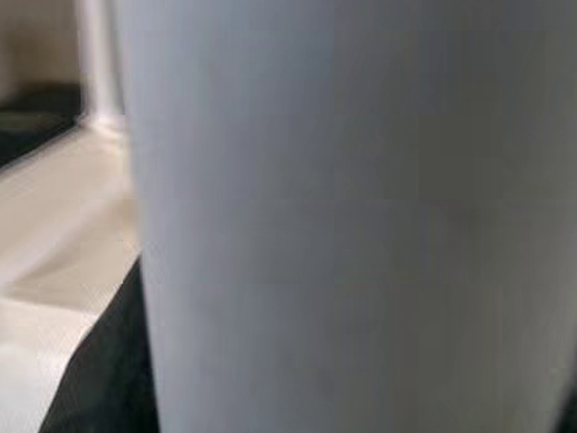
Quick check: how far is the surface at (336,81) from the surface at (145,411)?
Answer:
approximately 4.6 cm
Work out how far the surface at (145,411) is from the camera's viewpoint.
Answer:
approximately 6.7 cm
Not the pixel distance, the real one: how far is the surface at (411,398) from the surface at (318,347)?
Answer:
approximately 1.4 cm
How far does the surface at (440,214) sit from the surface at (141,419)?
Answer:
approximately 4.3 cm
How far away does the surface at (336,81) sit from the point where this was shot?
Answer:
approximately 5.0 cm
What is the distance between the camera and the surface at (411,398)?
Answer:
approximately 6.7 cm
Is the gap between the camera and the surface at (318,347) smaller than 2.9 cm? Answer yes or no.
Answer:
no
